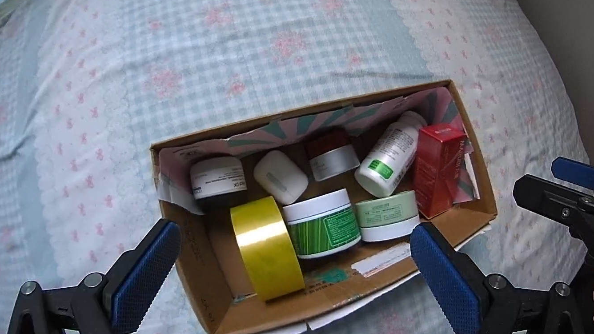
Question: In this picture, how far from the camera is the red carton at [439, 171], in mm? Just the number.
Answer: 269

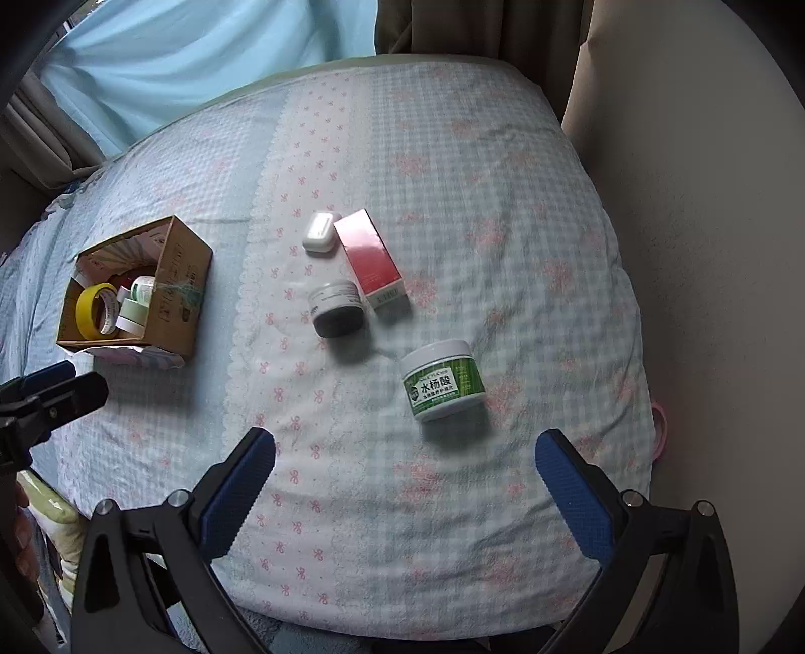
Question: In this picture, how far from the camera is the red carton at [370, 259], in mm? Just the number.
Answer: 312

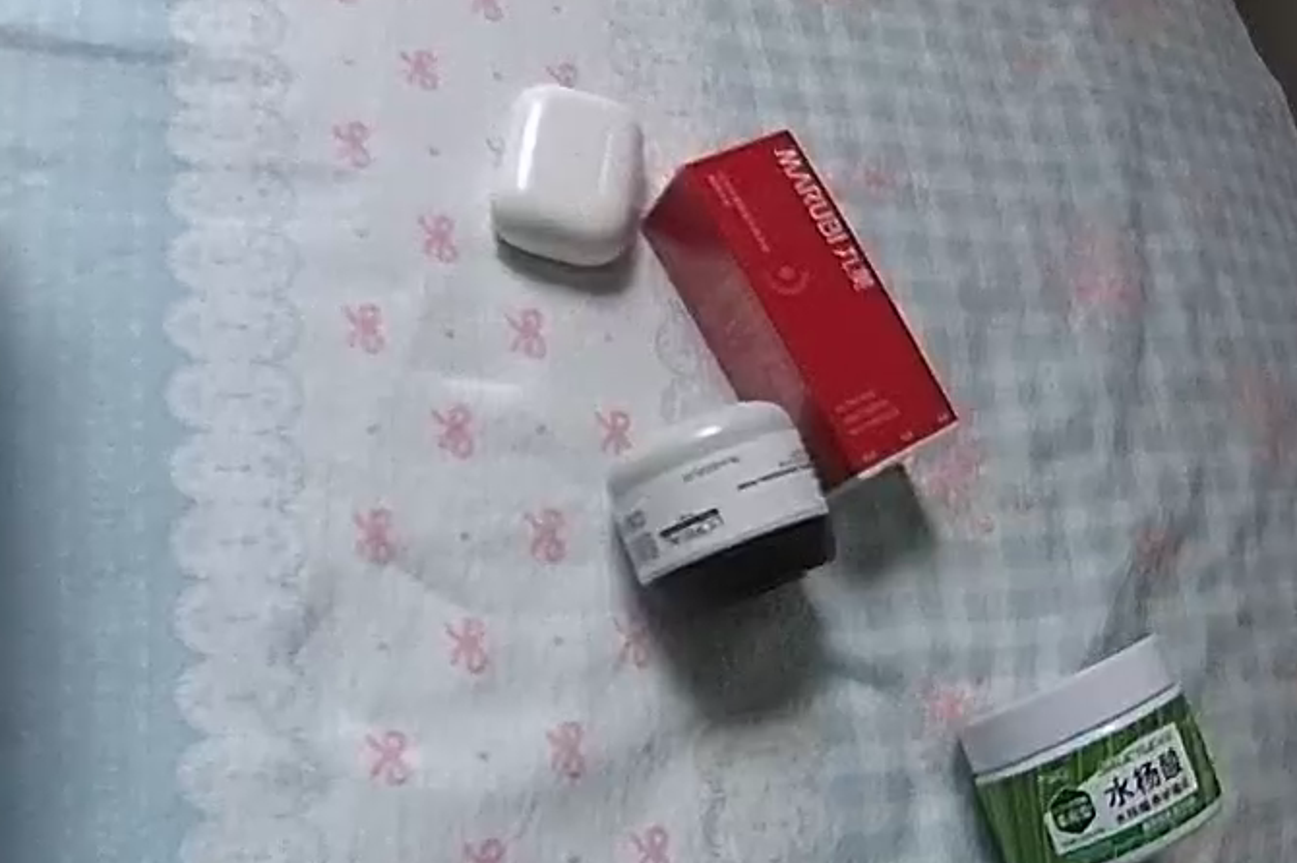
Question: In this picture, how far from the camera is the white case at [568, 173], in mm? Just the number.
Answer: 338

